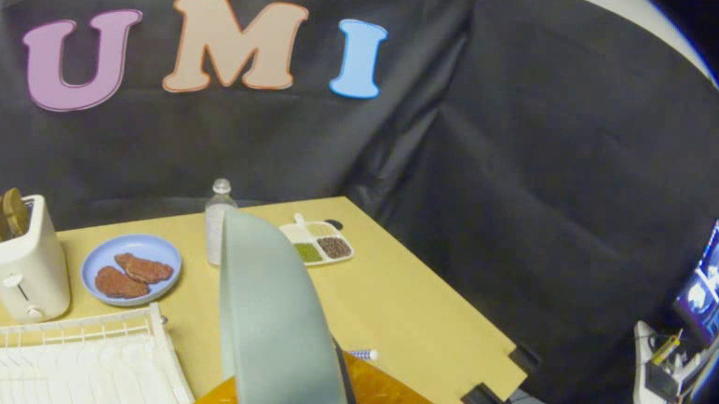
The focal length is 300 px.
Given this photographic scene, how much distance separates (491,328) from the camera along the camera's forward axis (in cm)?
59.7

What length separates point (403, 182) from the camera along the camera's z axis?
1250mm

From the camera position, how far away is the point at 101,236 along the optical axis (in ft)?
1.75

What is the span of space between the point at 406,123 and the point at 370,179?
28.1 cm

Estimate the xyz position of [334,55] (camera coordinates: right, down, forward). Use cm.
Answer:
(-5.6, -52.2, 83.8)

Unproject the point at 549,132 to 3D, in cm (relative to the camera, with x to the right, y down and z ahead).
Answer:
(66.6, -29.4, 88.0)

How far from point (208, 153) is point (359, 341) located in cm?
69.9

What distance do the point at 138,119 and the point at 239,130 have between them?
29.8cm

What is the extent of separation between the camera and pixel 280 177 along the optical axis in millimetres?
948

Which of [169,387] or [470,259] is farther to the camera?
[470,259]

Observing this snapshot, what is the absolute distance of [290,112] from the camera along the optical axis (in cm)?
86.5

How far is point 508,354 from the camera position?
0.53 m

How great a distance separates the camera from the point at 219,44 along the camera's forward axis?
632 mm

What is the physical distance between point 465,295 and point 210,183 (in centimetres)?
106.1

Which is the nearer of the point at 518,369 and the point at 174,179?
the point at 518,369

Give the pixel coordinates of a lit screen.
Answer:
[712,282]

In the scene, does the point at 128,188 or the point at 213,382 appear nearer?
the point at 213,382

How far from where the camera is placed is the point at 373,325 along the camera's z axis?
53.1 centimetres
